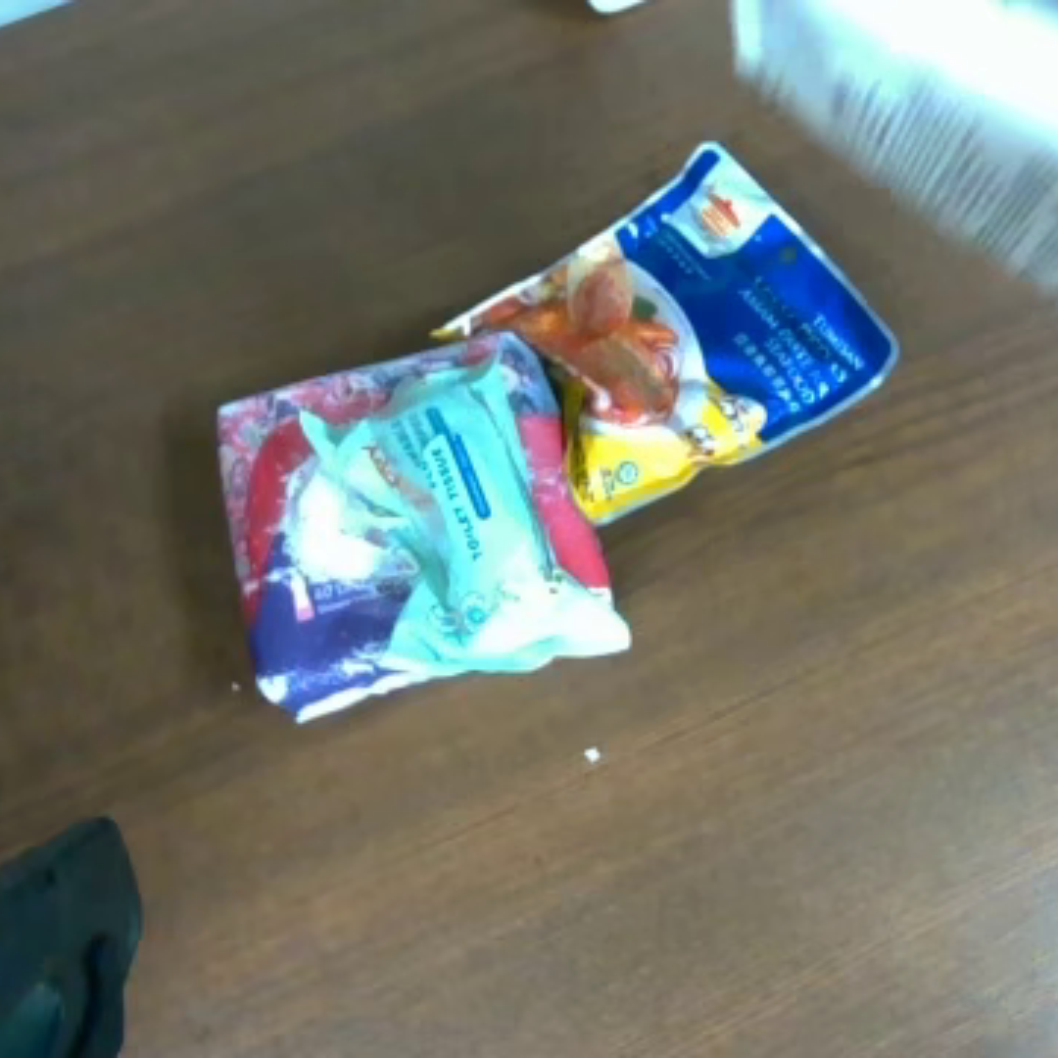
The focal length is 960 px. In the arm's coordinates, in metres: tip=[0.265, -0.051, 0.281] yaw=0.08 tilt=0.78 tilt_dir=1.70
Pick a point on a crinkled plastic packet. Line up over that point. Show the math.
Crinkled plastic packet: pixel (709, 336)
Where the gripper would land: (640, 855)
Error right in the image ≈ 0.031 m
Error up in the image ≈ 0.213 m
Image right, in the arm's axes = (cos(yaw), sin(yaw)) = (cos(0.08), sin(0.08)) = (0.997, 0.080)
Image up, in the arm's axes = (-sin(yaw), cos(yaw)) = (-0.080, 0.997)
Move = error right · image right + error up · image up = 0.031 · (0.997, 0.080) + 0.213 · (-0.080, 0.997) = (0.014, 0.215) m
Target = tip + move = (0.265, -0.051) + (0.014, 0.215) = (0.279, 0.164) m
Distance to move = √(0.014² + 0.215²) = 0.215 m
Lined up before moving (within 0.02 m)? 0.215 ≥ 0.02, so no
